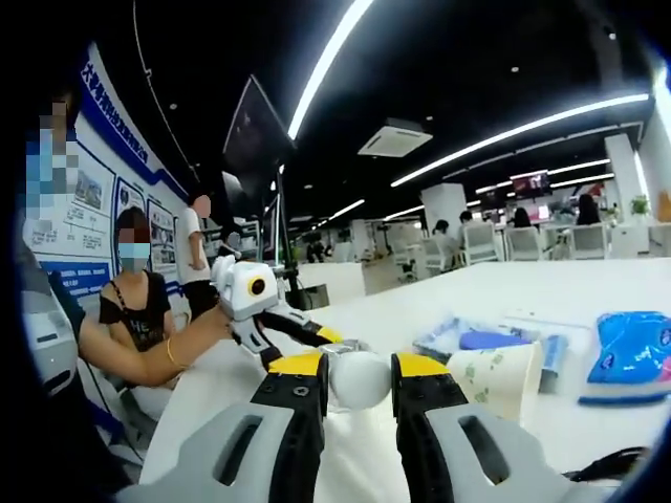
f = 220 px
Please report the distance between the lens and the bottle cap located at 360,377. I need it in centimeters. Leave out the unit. 9.9
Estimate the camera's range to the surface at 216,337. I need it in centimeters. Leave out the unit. 28.5
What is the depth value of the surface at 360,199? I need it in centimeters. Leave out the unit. 510.0
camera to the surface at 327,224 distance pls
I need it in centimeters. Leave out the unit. 503.4
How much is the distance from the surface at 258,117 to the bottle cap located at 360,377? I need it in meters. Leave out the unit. 0.838
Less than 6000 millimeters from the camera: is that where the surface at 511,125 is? Yes
